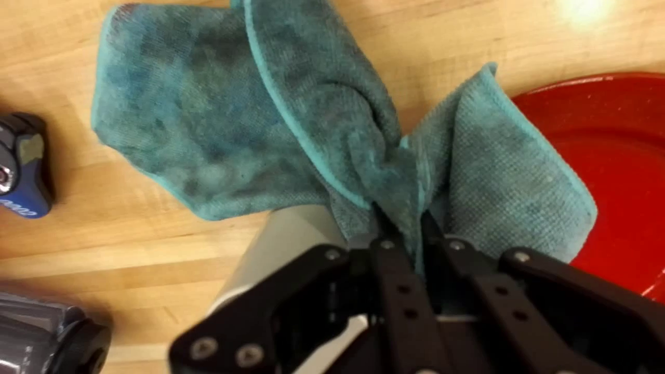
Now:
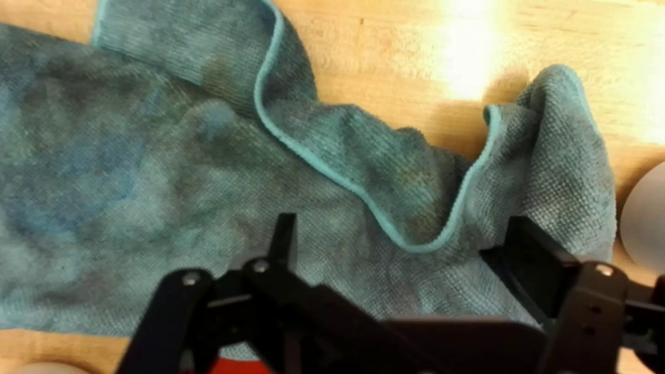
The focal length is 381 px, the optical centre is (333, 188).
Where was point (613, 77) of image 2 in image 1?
out of view
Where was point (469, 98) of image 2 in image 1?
out of view
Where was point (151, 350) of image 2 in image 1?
on the gripper
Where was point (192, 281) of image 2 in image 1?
on the gripper
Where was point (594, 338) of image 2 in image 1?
on the gripper
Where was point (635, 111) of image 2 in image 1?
out of view
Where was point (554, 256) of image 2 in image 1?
on the gripper
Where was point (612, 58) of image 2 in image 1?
out of view
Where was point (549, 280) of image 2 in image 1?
on the gripper
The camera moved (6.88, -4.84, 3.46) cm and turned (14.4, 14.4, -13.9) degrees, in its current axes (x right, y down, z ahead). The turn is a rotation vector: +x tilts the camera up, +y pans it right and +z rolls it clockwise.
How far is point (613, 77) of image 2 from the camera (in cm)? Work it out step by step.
In image 1: out of view, so can't triangulate
Depth ~ 19.8 cm
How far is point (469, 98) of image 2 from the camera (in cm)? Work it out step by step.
In image 1: out of view, so can't triangulate
Depth ~ 19.9 cm
